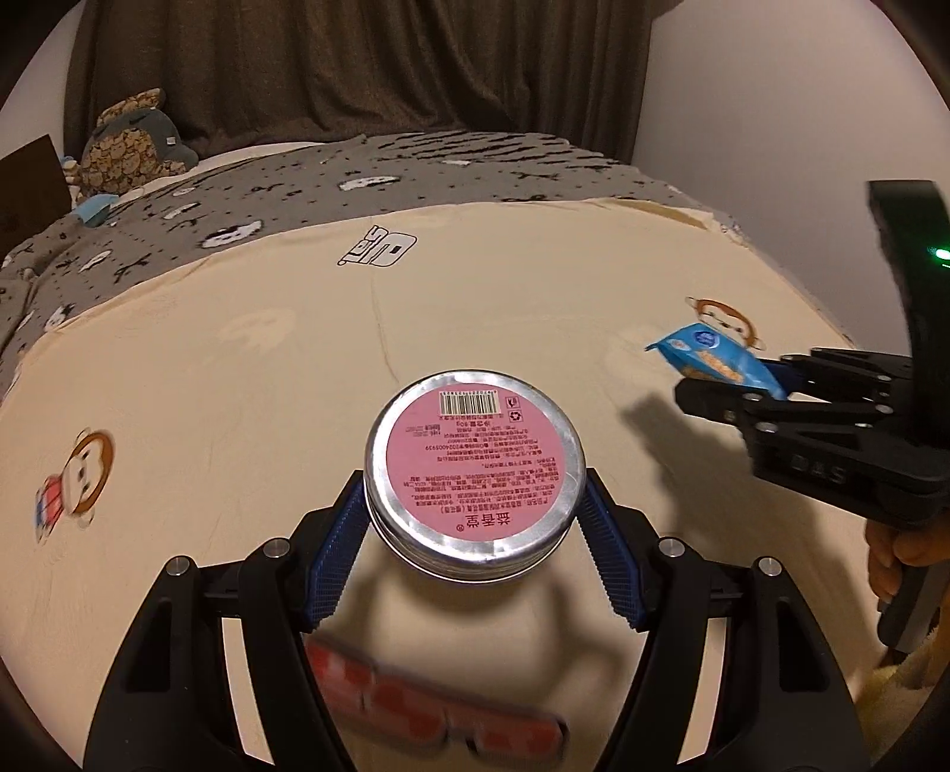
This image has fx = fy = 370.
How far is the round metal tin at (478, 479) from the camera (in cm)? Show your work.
Physical span ≈ 6.4 cm
Opposite edges: (371, 428), (571, 523)
Span in the image = √((571 − 371)² + (523 − 428)²) = 221 px
Depth = focal length × physical span / span in the image = 370 × 6.4 / 221 = 10.7 cm
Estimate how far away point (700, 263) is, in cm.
38.6
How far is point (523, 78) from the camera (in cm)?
109.9
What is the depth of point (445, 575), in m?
0.094
